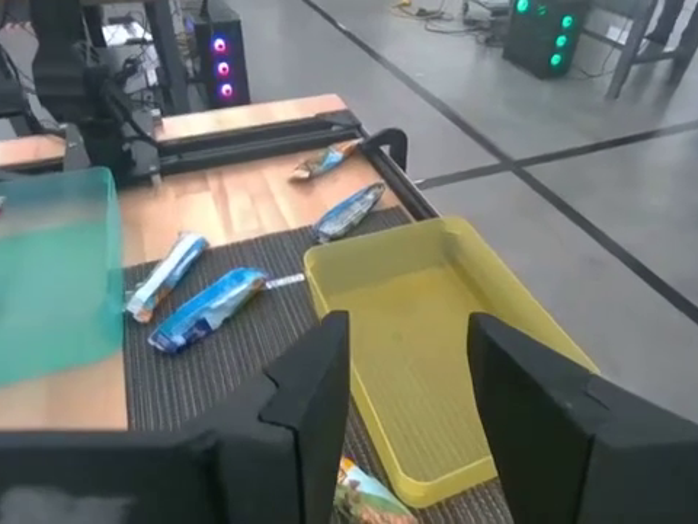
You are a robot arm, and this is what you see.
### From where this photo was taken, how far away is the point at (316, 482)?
0.07m

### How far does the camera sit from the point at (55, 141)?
0.76m

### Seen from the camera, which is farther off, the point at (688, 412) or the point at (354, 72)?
the point at (354, 72)

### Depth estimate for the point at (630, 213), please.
2.05m

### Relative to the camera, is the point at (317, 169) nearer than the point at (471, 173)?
yes

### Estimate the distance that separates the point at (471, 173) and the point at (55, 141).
1.88m

